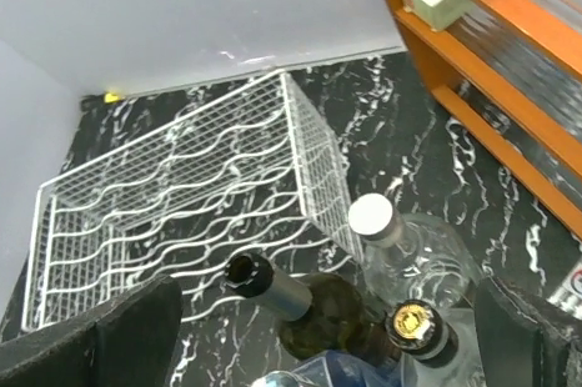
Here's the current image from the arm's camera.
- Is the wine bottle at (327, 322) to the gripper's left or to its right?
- left
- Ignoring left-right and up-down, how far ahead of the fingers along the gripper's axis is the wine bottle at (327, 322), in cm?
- approximately 11.8 cm
